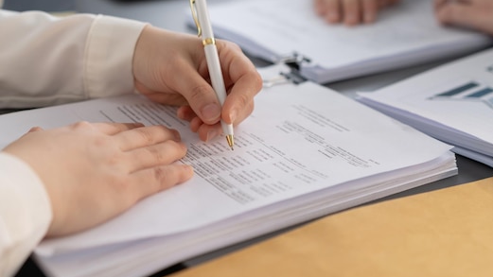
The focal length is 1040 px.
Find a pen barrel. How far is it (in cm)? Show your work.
Location: (218, 81)
Edges: (209, 44), (229, 134)
Span in pixels = sqrt((229 - 209)^2 + (134 - 44)^2) = 92 px
Actual span: about 7.1 cm
Distance = focal length * actual span / span in pixels = 1040 * 7.1 / 92 = 80.3 cm
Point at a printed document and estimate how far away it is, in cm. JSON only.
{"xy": [343, 41], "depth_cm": 101.4}
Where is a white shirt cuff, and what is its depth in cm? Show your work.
Location: (111, 56)
Edges: (102, 96), (118, 18)
Span in pixels = sqrt((118 - 102)^2 + (96 - 18)^2) = 80 px
Actual span: about 6.7 cm
Distance = focal length * actual span / span in pixels = 1040 * 6.7 / 80 = 87.1 cm
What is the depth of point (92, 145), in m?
0.722
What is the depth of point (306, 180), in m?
0.736
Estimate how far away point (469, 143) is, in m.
0.812
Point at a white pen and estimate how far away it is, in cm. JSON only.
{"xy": [210, 48], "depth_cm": 80.6}
